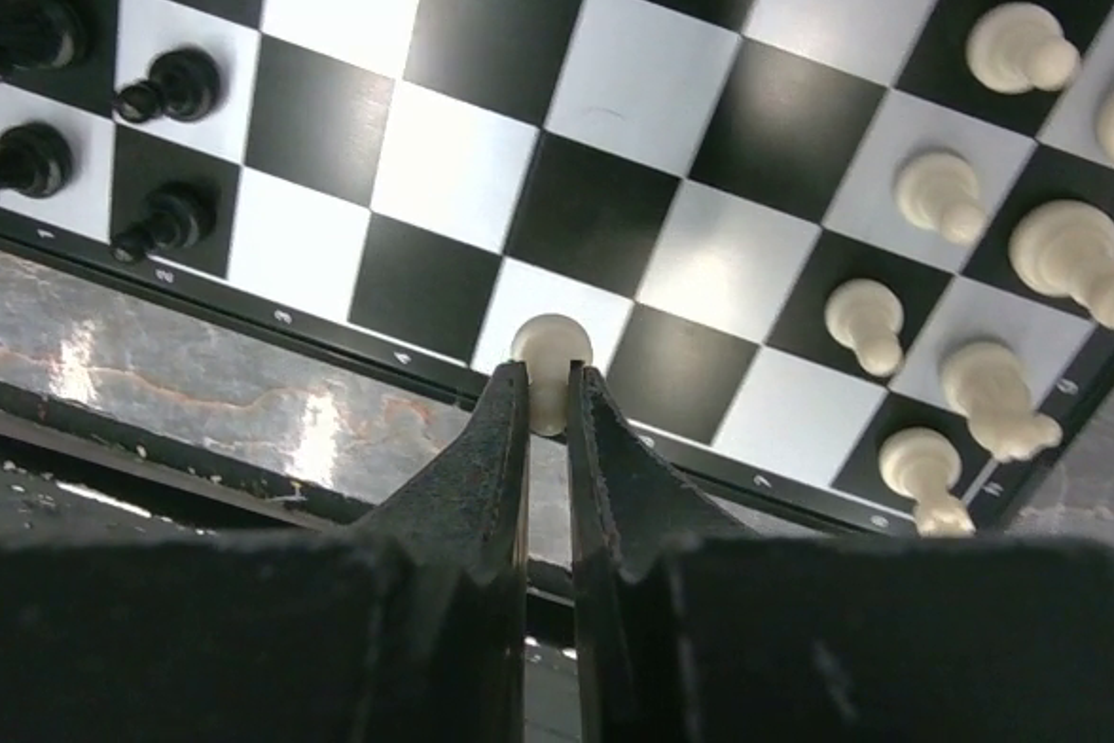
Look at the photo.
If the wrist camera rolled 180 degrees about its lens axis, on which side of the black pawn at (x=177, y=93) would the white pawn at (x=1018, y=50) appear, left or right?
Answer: left
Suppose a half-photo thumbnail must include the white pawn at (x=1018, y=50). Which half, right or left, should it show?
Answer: right
